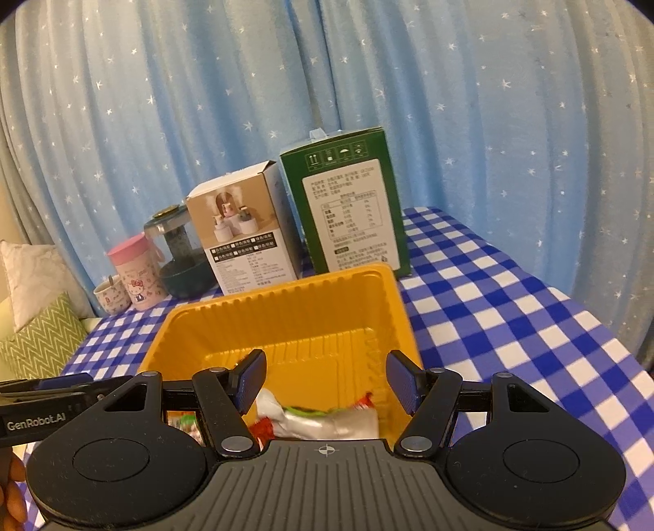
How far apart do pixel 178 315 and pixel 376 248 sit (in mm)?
266

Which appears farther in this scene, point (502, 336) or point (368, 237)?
point (368, 237)

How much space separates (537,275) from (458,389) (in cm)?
82.7

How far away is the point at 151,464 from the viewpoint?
0.147 ft

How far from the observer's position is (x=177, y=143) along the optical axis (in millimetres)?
679

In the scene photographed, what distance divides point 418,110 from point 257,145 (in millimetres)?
398

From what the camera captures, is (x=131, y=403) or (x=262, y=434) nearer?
(x=131, y=403)

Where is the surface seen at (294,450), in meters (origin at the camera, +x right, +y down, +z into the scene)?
(-0.007, 0.034, 0.055)

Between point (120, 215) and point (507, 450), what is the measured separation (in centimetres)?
108.8

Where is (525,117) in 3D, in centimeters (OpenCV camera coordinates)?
(44.6, -37.0, 50.4)

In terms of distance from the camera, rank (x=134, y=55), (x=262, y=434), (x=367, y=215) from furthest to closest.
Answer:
(x=134, y=55) → (x=367, y=215) → (x=262, y=434)

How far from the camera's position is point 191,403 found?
3.14 inches

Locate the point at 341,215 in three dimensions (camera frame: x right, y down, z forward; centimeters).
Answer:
(1.9, -8.1, 36.5)

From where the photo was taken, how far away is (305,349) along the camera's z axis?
0.337 meters

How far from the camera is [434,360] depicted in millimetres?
281

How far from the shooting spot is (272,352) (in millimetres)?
346

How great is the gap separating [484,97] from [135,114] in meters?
0.885

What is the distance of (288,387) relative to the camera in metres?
0.297

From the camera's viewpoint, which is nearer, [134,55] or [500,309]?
[500,309]

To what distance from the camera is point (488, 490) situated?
4.0cm

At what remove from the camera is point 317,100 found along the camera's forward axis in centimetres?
58.0

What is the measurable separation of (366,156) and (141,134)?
0.703m

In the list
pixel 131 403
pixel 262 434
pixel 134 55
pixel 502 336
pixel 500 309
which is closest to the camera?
pixel 131 403
